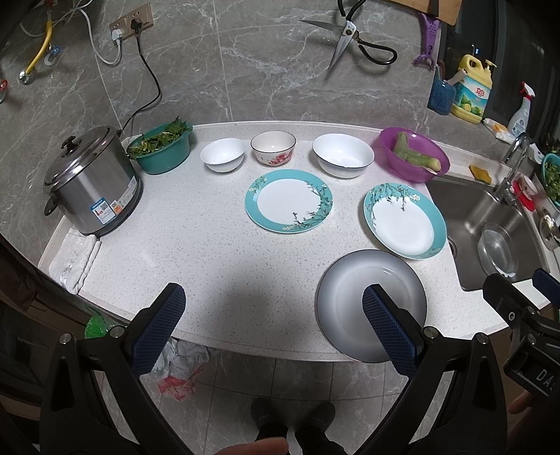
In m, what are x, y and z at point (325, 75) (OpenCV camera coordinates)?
(0.143, -0.399, 0.458)

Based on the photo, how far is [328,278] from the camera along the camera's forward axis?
1.220 feet

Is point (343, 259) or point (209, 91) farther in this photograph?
point (209, 91)

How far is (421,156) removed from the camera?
18.67 inches

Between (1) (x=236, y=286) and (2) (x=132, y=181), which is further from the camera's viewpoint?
(2) (x=132, y=181)

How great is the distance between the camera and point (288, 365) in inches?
38.58

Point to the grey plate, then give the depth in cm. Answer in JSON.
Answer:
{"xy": [344, 301], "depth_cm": 34.6}

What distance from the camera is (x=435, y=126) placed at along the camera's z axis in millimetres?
501

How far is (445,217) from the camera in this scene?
61.3cm

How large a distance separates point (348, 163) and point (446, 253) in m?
0.341

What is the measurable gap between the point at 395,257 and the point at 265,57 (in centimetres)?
55.7

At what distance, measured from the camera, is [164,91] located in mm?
494

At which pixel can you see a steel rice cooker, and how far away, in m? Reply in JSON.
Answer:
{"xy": [91, 182], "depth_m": 0.352}

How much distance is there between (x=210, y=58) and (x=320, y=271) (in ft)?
1.910

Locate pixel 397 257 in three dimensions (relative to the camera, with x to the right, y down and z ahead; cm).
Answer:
(24.5, 6.1, 36.9)

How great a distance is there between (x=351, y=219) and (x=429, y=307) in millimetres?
250

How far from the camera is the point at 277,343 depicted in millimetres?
317

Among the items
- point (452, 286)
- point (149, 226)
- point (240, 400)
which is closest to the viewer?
point (452, 286)

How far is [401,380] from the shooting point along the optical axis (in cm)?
81.7
